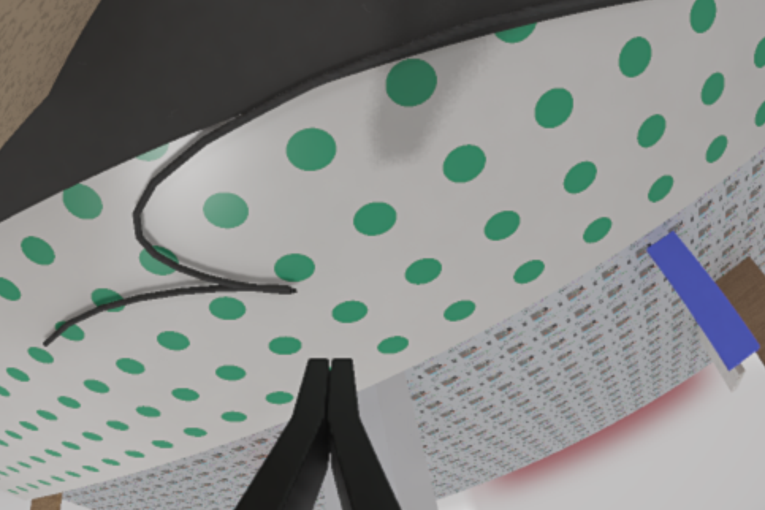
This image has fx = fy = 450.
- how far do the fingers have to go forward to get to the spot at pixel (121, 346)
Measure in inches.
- Roughly 3.3 in
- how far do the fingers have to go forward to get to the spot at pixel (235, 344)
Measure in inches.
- Roughly 3.7 in
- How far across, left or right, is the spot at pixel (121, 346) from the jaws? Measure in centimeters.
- Left by 13.1 cm
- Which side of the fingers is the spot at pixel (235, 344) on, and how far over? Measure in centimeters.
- Left by 6.2 cm
